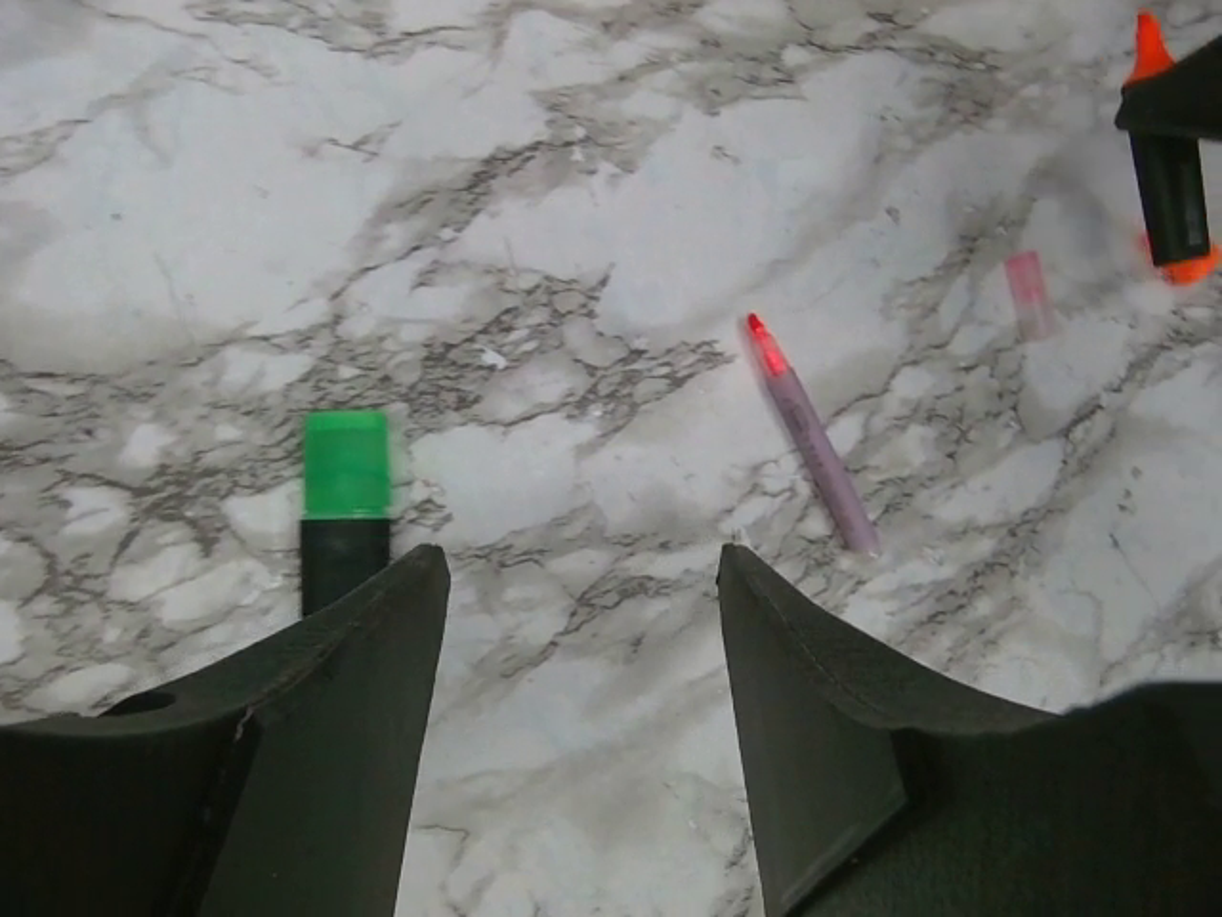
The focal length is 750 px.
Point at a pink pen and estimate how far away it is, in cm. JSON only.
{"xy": [812, 434], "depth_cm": 28.7}
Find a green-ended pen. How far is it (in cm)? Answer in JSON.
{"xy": [344, 505], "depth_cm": 23.1}
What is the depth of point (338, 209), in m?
0.255
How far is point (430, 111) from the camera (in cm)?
26.8
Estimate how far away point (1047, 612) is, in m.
0.321
